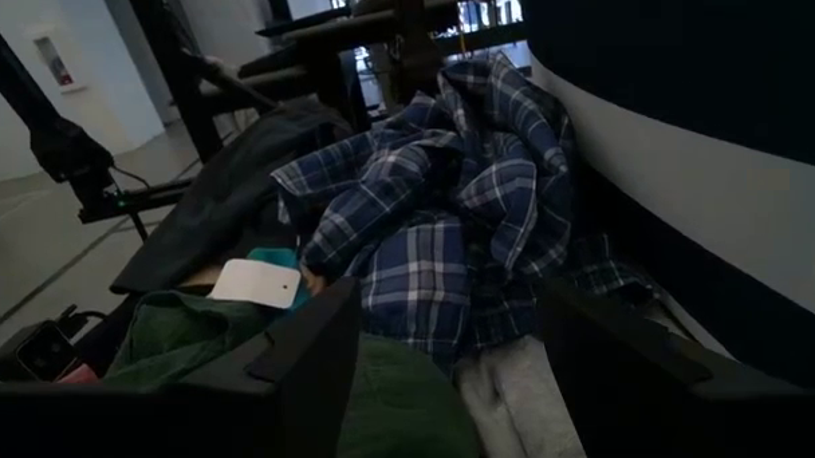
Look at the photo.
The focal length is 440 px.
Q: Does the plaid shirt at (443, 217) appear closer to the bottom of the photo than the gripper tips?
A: no
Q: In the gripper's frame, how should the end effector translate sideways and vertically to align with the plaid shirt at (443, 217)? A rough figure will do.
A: right: 1 cm, down: 5 cm
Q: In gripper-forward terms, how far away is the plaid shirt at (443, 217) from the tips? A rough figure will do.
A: 18 cm
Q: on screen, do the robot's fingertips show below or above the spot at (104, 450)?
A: above
